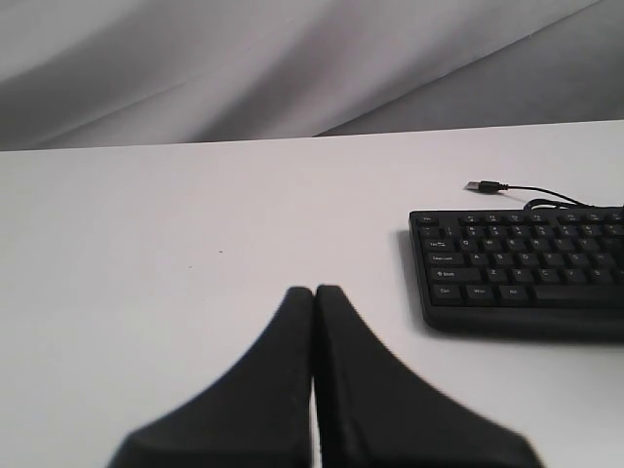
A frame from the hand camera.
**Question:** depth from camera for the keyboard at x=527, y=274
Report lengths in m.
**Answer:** Looks like 0.364 meters.

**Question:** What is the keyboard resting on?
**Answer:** On a white table.

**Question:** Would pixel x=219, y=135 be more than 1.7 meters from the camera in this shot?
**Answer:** no

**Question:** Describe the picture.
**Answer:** A black keyboard with a USB cable sits at the right of a mostly empty white table, with grey fabric behind it and a dark gripper at the bottom edge.

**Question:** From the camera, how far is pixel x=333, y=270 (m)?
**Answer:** Estimated at 0.424 meters.

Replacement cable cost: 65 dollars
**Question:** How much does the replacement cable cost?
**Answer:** The replacement cable costs 65 dollars.

